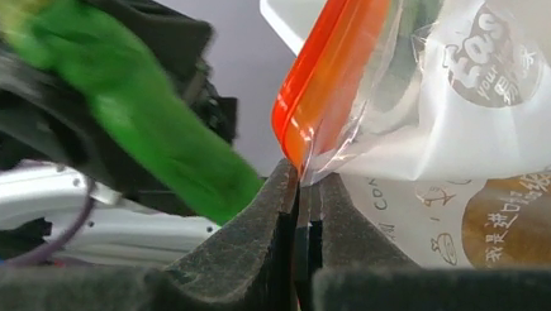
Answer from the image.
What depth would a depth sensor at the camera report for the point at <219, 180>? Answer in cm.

16.6cm

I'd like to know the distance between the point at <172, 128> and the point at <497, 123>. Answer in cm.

9.0cm

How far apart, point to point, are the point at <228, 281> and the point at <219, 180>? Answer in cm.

9.2cm

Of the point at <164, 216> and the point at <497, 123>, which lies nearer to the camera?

the point at <497, 123>

